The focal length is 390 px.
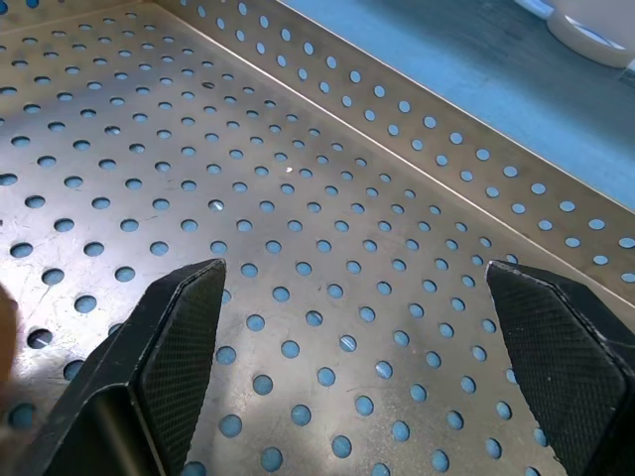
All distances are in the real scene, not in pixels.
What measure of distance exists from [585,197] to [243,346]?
0.166 m

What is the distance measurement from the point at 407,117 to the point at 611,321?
153 millimetres

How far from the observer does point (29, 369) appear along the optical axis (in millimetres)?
109

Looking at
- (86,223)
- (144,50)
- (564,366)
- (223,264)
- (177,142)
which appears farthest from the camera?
(144,50)

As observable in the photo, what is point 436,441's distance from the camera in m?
0.127

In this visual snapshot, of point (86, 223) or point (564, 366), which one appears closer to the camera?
point (564, 366)

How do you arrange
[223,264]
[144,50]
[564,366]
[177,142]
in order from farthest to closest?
[144,50], [177,142], [223,264], [564,366]

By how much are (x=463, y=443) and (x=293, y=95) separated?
0.607 feet

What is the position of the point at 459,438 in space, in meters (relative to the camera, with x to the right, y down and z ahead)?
(0.050, 0.067, 0.130)

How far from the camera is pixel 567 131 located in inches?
10.96

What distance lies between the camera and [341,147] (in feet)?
0.677

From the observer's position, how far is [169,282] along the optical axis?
0.259 ft

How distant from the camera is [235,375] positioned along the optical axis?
0.404ft

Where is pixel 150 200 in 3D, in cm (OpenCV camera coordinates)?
(-6.4, -1.5, 15.4)

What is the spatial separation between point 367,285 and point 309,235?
0.104 feet

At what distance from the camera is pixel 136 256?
0.454 feet

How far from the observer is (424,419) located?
0.428 feet

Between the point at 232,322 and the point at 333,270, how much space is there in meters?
0.046

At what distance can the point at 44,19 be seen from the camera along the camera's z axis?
0.196 meters

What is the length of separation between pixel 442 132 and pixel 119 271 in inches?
6.23

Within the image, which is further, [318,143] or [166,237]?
[318,143]

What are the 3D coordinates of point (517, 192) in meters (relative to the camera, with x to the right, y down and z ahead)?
(0.102, -0.023, 0.192)
